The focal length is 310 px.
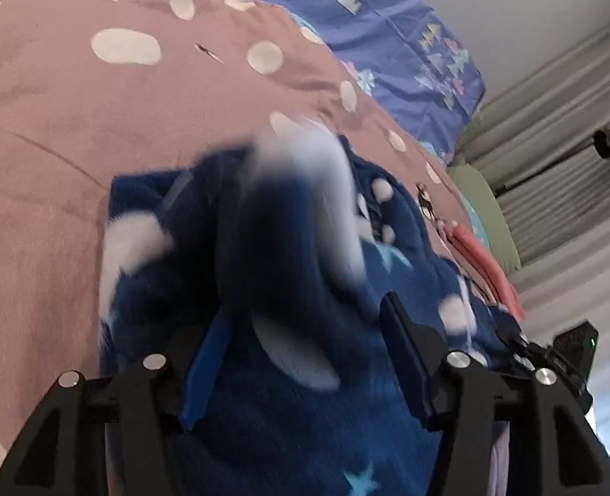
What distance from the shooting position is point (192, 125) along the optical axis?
203 millimetres

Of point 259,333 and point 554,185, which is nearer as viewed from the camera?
point 259,333

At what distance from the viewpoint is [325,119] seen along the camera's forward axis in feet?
1.76

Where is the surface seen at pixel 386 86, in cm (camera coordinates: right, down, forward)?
(28.5, -55.8, 96.3)

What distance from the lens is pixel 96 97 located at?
0.493 feet

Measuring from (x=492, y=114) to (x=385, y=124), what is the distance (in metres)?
1.16

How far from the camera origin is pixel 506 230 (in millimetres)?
1094

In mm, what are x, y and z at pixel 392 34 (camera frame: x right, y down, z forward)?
(304, -726, 872)

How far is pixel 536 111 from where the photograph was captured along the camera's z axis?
118.4 cm

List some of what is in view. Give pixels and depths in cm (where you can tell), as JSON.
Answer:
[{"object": "dark blue fleece garment", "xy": [149, 297], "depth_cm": 11.0}, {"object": "green pillow", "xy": [486, 205], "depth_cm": 115.9}, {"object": "dusty-pink dotted bedcover", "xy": [32, 144]}]

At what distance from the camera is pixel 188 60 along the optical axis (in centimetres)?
24.3

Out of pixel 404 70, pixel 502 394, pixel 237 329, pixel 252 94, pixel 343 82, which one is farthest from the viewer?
pixel 404 70

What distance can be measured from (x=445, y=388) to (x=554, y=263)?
1.42 metres

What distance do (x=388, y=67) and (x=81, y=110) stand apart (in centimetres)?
105.7

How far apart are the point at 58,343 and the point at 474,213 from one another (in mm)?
1179

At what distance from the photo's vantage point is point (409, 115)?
1.04 meters

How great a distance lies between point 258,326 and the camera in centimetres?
10.8

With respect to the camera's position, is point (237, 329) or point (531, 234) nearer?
point (237, 329)
